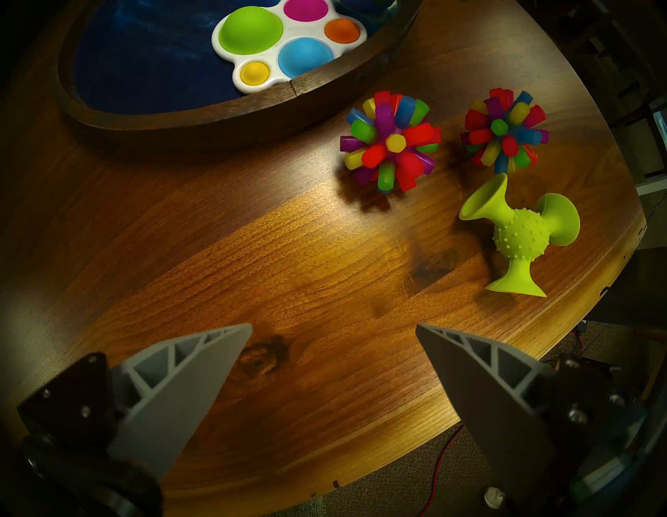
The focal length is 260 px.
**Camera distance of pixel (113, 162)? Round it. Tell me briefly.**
The distance from the camera to pixel (113, 162) is 20 centimetres.

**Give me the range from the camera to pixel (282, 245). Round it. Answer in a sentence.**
Judging by eye, pixel (282, 245) is 21 centimetres from the camera.

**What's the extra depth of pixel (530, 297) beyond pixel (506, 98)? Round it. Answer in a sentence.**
The front-to-back separation from pixel (506, 98) back to pixel (530, 297) is 5 centimetres.

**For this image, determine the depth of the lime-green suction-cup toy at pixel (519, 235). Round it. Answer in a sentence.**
The estimated depth of the lime-green suction-cup toy at pixel (519, 235) from the camera is 19 centimetres.

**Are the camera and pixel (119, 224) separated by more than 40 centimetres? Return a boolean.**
False

